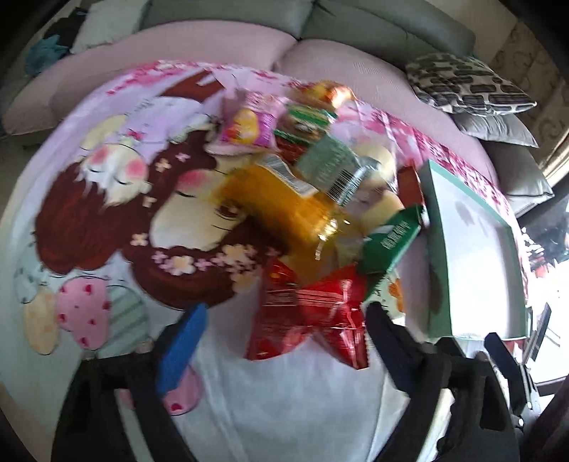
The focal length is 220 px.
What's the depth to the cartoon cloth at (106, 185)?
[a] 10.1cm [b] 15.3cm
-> b
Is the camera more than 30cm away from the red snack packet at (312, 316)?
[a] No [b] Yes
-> a
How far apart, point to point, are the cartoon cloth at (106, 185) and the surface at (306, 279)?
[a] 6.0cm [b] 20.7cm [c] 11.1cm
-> b
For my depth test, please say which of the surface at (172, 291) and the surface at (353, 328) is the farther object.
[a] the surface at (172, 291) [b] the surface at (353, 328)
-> a
